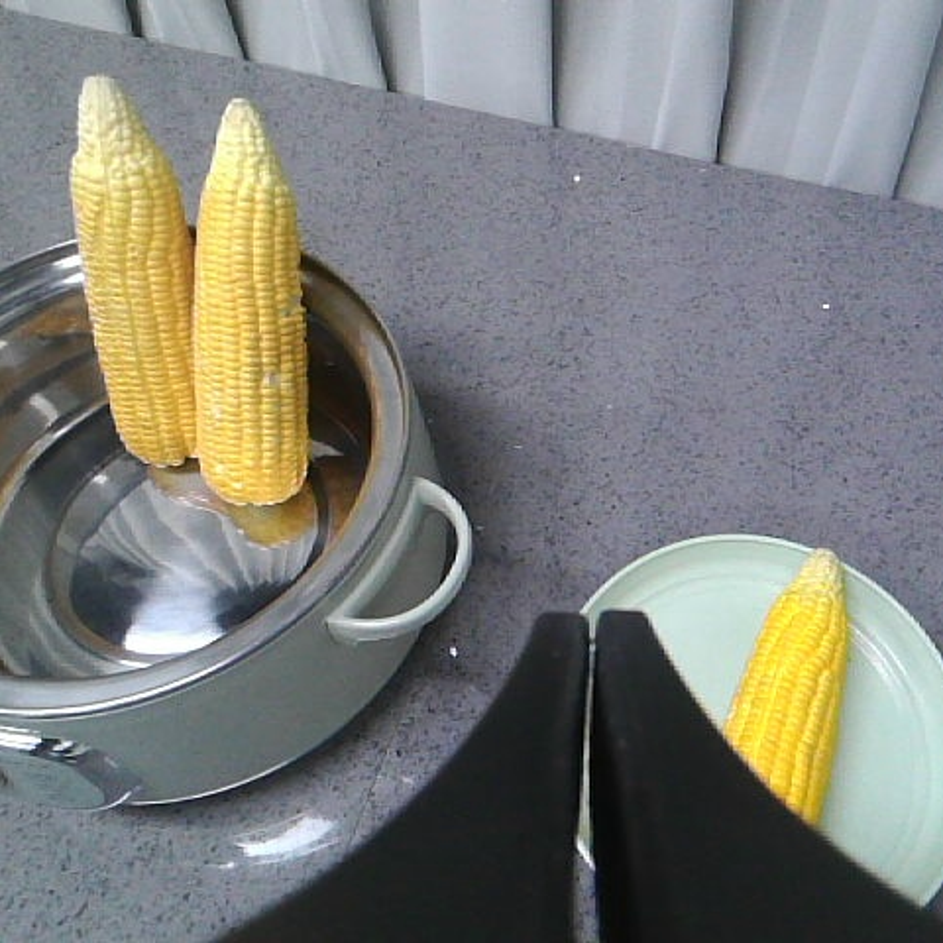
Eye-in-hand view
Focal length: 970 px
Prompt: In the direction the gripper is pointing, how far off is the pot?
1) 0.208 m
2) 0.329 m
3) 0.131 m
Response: 1) 0.208 m

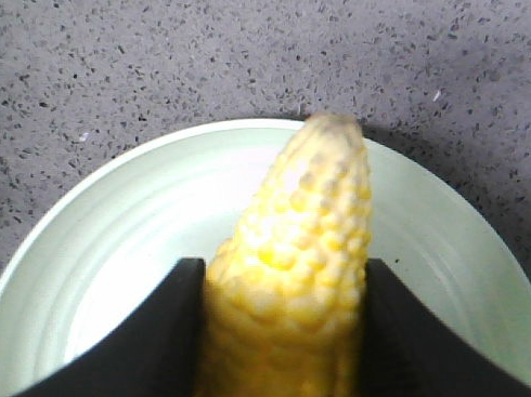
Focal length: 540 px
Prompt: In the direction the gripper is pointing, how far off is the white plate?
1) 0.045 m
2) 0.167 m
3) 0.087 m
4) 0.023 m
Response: 3) 0.087 m

